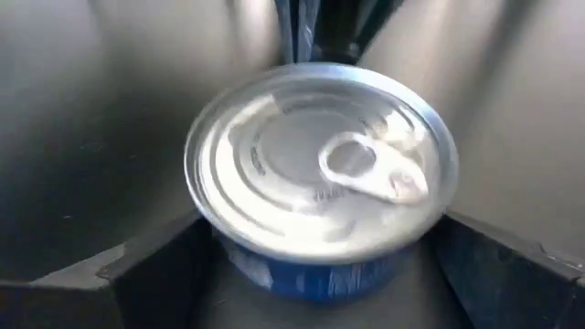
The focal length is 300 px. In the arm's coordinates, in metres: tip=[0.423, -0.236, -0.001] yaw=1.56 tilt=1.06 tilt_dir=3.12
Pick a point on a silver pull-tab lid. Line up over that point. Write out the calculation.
Silver pull-tab lid: pixel (320, 174)
Going straight down, the gripper lands at: (322, 218)
Error right in the picture ≈ -0.003 m
Error up in the picture ≈ -0.003 m
Picture right, in the arm's axes = (cos(yaw), sin(yaw)) = (cos(1.56), sin(1.56)) = (0.011, 1.000)
Picture up, in the arm's axes = (-sin(yaw), cos(yaw)) = (-1.000, 0.011)
Move = error right × picture right + error up × picture up = -0.003 × (0.011, 1.000) + (-0.003) × (-1.000, 0.011) = (0.003, -0.003) m
Target = tip + move = (0.423, -0.236) + (0.003, -0.003) = (0.426, -0.239) m
Length of the move = √(0.003² + (-0.003)²) = 0.004 m
Lined up before moving (within 0.02 m)? 0.004 < 0.02, so yes
